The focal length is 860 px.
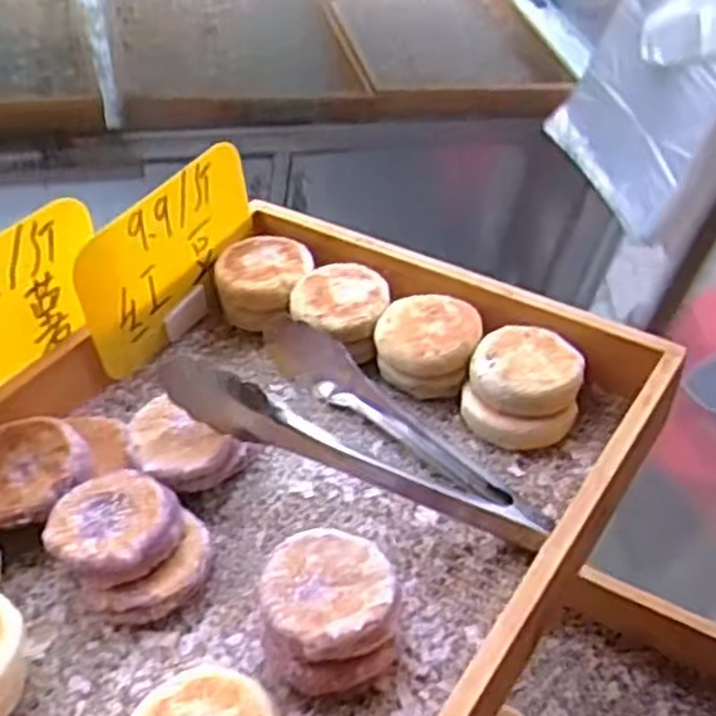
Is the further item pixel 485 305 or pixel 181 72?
pixel 181 72

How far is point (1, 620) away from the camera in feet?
1.158

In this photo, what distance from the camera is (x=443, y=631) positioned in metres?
0.383

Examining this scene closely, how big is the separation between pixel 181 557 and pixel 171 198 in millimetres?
215

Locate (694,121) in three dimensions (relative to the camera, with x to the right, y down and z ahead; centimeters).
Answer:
(42.5, -29.9, 110.2)

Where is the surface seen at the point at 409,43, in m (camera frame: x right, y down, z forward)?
(0.100, -0.612, 1.688)

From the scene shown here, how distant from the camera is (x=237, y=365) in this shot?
52.2cm

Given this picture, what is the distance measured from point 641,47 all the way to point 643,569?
92.8 cm

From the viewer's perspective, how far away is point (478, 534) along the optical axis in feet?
1.380

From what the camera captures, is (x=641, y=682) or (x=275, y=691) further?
(x=641, y=682)

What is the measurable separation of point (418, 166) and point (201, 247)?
1448 mm

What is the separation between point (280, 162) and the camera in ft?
4.625

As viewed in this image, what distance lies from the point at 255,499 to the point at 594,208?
1.221m

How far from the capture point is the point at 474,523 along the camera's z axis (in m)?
0.426

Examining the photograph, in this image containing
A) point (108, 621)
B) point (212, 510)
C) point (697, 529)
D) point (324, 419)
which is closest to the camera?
point (108, 621)

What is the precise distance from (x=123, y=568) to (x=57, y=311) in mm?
162

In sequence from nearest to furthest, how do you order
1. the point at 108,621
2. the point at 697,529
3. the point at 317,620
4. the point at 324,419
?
the point at 317,620 < the point at 108,621 < the point at 324,419 < the point at 697,529

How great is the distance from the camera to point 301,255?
0.544m

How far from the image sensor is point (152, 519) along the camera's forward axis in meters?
0.395

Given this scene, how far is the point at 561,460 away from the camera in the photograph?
17.86 inches

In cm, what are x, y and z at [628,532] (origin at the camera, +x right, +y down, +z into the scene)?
(50.1, 32.3, 158.5)

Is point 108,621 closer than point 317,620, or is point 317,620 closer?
point 317,620

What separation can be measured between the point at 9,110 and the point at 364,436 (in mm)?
991
